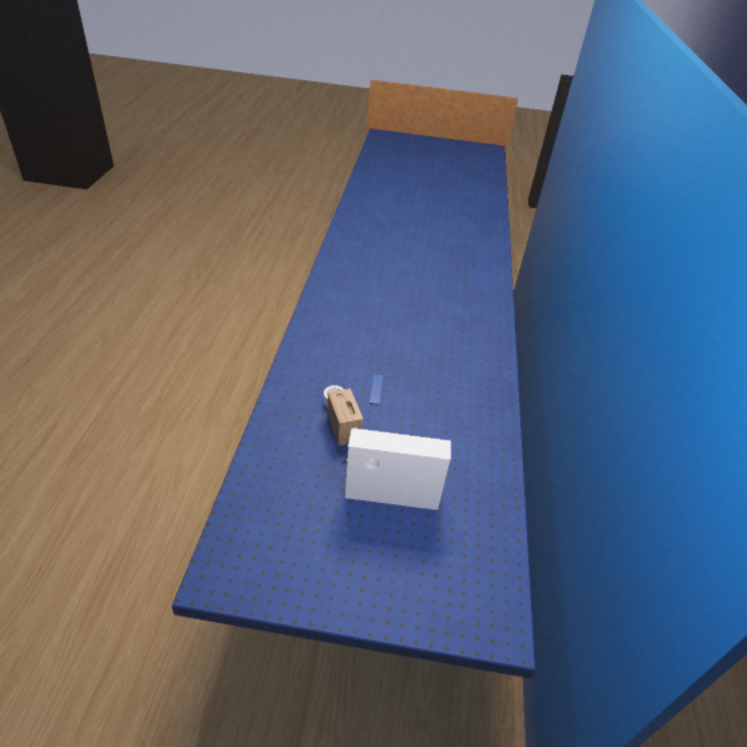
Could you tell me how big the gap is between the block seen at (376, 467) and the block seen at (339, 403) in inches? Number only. 3.1
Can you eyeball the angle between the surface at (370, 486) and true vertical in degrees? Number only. 0
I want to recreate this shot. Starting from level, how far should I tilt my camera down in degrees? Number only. 42
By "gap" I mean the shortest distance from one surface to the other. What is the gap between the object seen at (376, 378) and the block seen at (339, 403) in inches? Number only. 1.8
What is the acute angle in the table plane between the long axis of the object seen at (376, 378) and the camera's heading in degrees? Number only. 2
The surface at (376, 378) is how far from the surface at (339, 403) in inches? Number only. 6.3
